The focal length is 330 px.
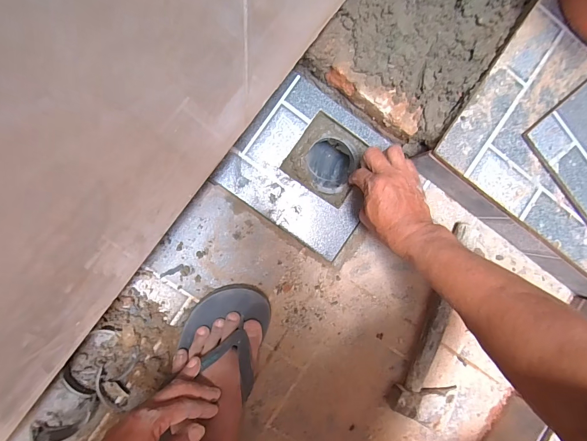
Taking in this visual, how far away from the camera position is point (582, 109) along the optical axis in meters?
0.45

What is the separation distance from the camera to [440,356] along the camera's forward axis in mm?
531

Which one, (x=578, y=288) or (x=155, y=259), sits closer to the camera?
(x=155, y=259)

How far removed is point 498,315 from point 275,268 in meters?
0.29

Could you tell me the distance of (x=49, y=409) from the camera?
454 millimetres

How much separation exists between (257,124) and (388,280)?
1.033 ft

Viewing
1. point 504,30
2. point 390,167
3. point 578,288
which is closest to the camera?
point 390,167

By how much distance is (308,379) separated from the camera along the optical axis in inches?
19.94

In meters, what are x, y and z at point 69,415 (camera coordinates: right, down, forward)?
(-0.311, 0.271, 0.456)

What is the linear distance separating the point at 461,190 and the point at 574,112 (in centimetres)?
17.5

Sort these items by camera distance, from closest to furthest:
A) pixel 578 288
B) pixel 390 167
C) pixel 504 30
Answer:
pixel 390 167 < pixel 504 30 < pixel 578 288

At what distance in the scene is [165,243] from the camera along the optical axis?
1.557 ft

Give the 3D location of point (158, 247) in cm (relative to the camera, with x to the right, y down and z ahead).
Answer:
(-19.5, 4.0, 47.5)

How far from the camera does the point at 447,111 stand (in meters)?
0.47

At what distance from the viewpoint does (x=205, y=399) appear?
40.9 centimetres

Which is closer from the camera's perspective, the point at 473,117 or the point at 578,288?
the point at 473,117

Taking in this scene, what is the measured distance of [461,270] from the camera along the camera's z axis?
354 millimetres

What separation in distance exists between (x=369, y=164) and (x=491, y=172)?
16.7cm

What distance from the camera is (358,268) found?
51.4cm

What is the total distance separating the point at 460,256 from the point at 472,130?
0.613ft

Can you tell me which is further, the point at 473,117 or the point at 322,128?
the point at 322,128

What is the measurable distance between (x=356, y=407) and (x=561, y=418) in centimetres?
31.1

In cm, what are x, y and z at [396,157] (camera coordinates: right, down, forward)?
(14.0, -8.5, 44.3)
